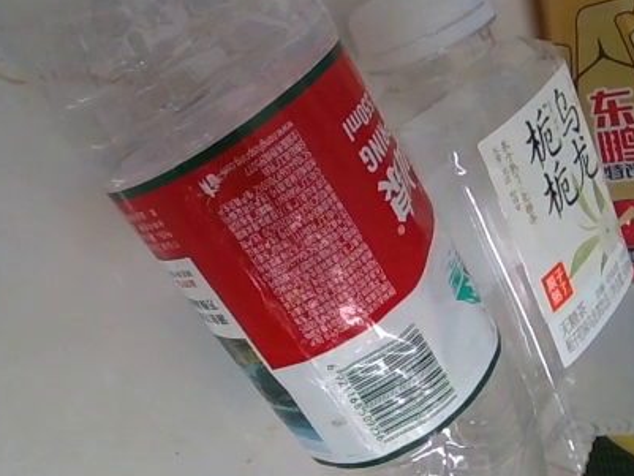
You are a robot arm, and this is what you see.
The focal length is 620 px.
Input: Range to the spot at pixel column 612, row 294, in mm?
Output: I'd estimate 213 mm.
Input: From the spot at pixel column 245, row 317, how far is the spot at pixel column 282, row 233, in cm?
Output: Just about 2.3 cm.
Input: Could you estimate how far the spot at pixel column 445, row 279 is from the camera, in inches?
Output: The depth is 6.0 in.
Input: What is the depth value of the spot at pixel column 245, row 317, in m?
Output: 0.138 m, roughly.
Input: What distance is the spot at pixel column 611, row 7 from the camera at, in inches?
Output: It's roughly 9.0 in from the lens.
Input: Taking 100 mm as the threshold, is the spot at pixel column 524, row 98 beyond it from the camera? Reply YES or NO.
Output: YES
